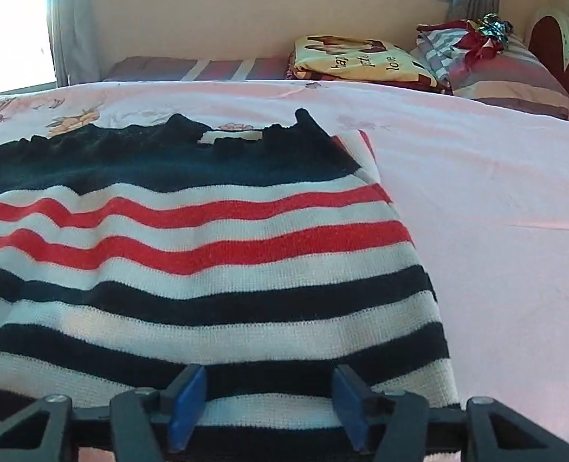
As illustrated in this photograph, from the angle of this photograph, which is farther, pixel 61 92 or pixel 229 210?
pixel 61 92

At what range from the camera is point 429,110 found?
443 millimetres

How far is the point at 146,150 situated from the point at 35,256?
150 millimetres

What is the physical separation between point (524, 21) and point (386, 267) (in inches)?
80.80

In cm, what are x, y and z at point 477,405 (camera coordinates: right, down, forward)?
(4.6, 3.9, 8.0)

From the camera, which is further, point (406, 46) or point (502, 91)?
point (406, 46)

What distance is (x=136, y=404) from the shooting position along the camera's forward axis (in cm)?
8.4

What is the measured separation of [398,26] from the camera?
1.666 meters

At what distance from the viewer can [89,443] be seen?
3.03 inches

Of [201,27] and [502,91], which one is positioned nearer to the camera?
[502,91]

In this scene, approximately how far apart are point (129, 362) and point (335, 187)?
0.156 metres

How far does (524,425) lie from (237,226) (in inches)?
6.80

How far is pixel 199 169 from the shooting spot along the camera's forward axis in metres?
0.275

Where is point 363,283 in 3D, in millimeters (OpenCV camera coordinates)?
(37, 24, 184)

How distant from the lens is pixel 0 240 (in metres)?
0.208

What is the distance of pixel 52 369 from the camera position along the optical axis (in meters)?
0.142

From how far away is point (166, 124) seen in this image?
35.8 cm

